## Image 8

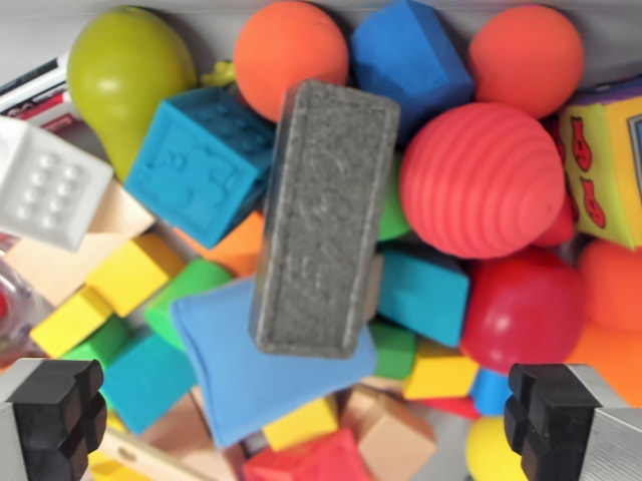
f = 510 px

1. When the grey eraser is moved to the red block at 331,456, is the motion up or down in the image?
down
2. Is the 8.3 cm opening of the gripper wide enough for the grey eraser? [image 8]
yes
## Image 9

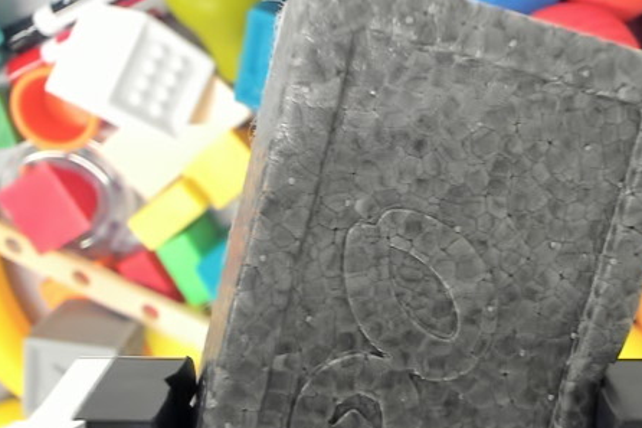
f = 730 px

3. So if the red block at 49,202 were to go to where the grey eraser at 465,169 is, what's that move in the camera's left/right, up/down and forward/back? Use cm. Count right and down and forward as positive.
23.3, -1.2, -35.3
